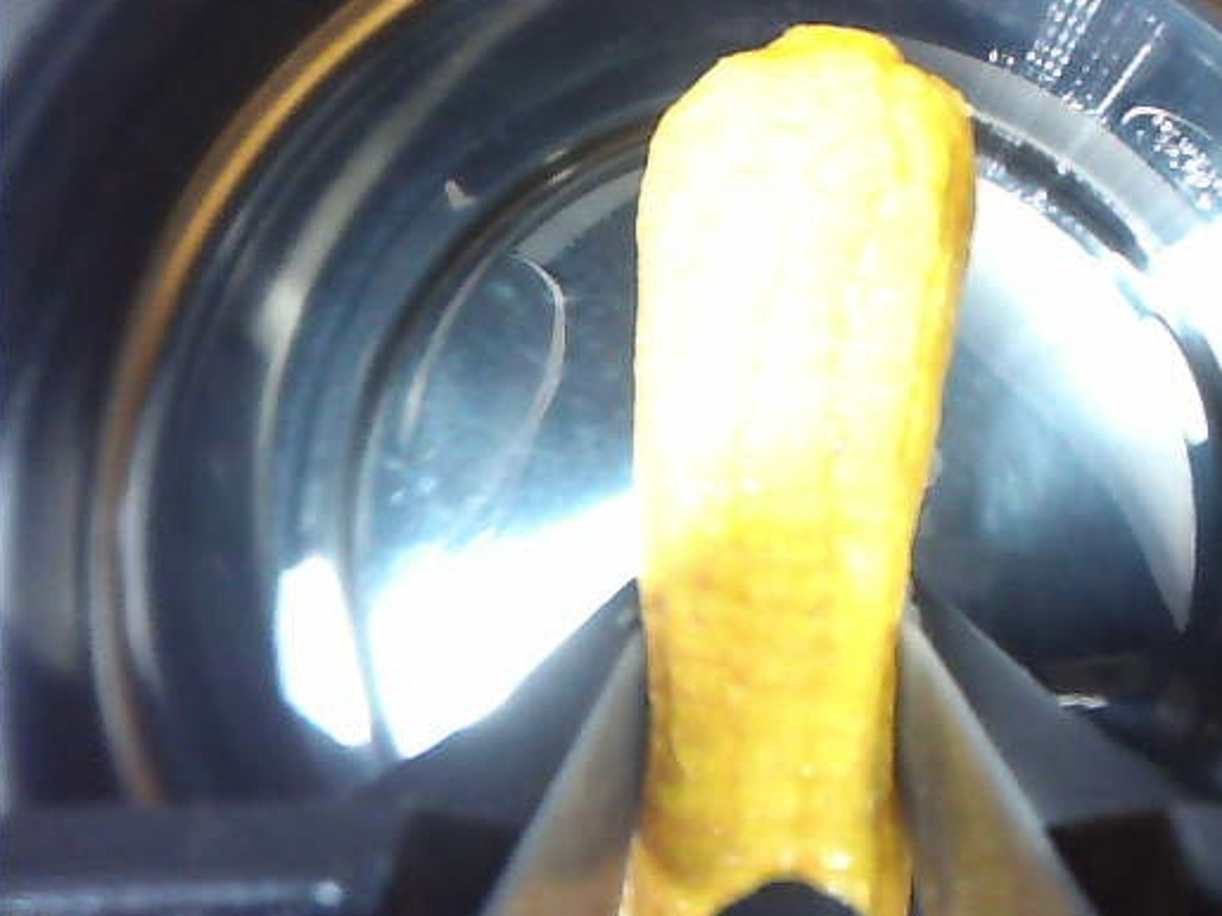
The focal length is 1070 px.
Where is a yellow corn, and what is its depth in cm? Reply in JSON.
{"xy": [807, 188], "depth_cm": 11.2}
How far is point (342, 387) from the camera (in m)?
0.17
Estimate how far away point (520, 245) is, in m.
0.17
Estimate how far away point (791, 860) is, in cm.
11.2
